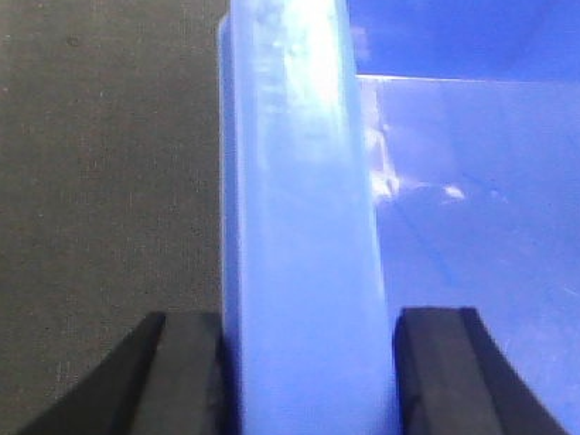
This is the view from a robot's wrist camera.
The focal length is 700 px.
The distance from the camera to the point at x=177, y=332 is 3.9 in.
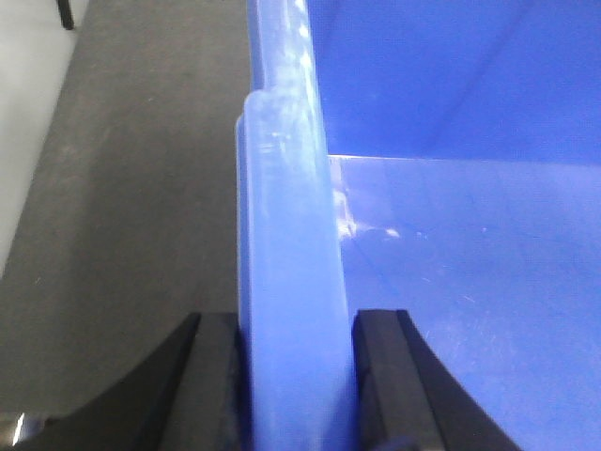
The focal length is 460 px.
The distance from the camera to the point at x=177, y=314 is 17.0 in.
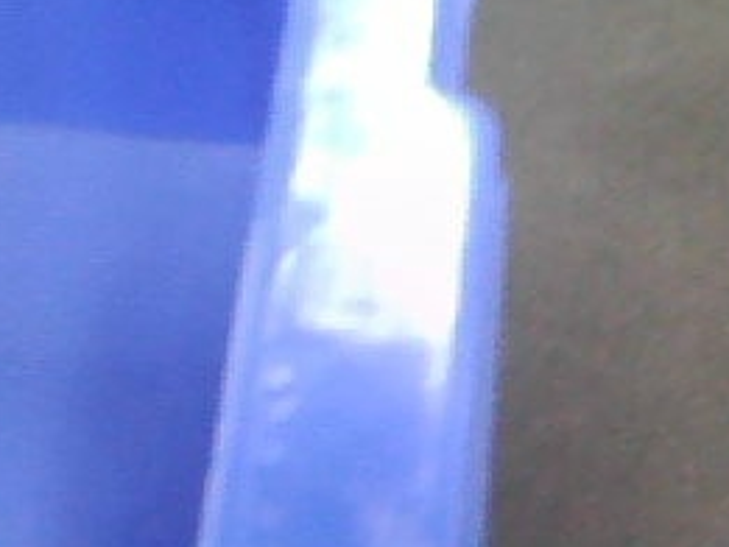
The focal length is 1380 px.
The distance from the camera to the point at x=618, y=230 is 14.5 in.
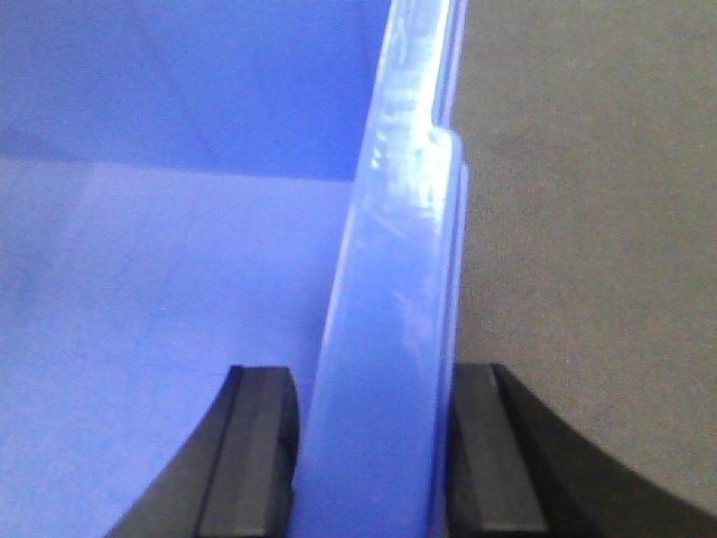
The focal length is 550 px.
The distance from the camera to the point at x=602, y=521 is 2.5 in.
